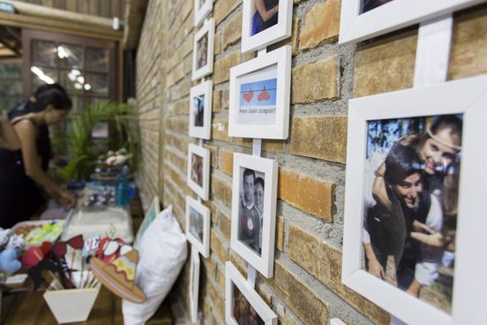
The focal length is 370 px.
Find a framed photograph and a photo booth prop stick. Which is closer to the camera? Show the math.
Framed photograph: pixel (254, 211), depth ≈ 60.2 cm
Photo booth prop stick: pixel (120, 276), depth ≈ 91.9 cm
Depths: 60.2 < 91.9
Answer: framed photograph
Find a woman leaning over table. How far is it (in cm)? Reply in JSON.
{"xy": [29, 161], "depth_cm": 172.5}
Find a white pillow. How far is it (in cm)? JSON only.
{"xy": [156, 268], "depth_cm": 98.5}
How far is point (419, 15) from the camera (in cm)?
36.5
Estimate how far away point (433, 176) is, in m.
0.36
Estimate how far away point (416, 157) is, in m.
0.37
